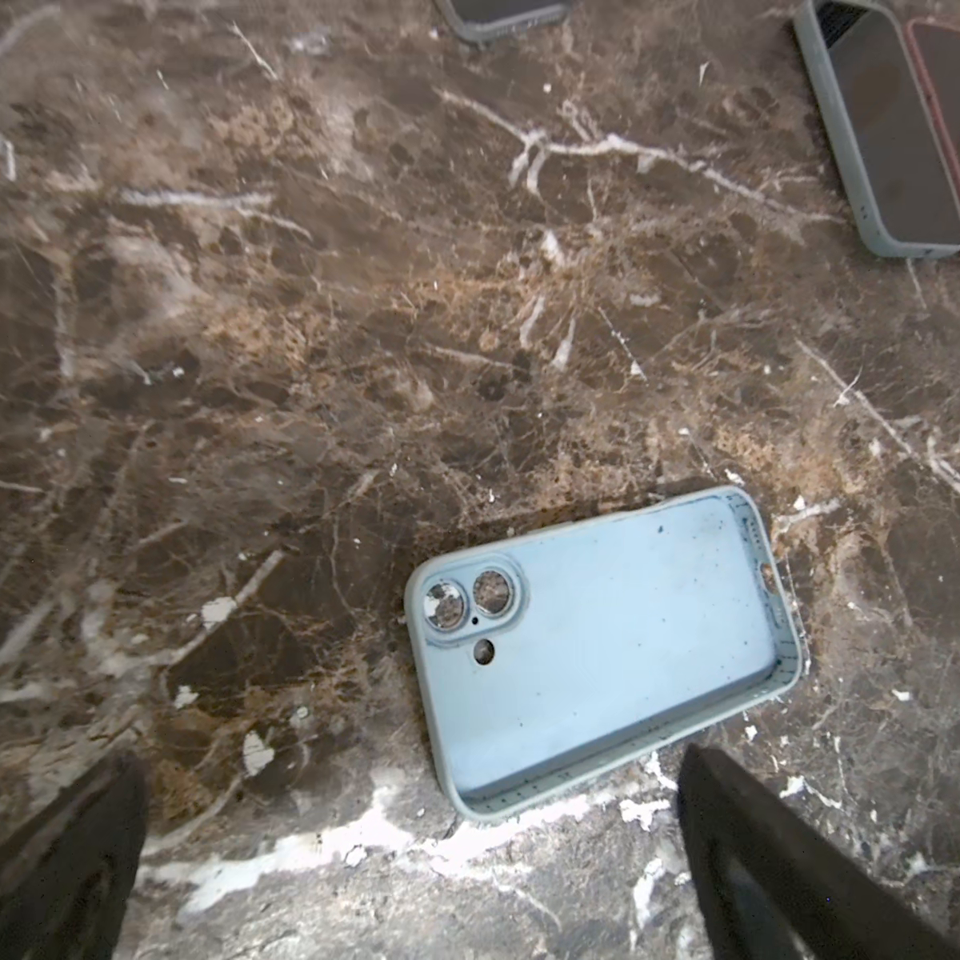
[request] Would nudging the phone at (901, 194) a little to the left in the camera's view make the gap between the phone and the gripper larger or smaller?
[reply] smaller
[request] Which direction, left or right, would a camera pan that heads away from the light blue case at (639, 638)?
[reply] left
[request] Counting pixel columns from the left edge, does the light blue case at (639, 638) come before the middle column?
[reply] no
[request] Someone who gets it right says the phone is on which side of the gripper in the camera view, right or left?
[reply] right
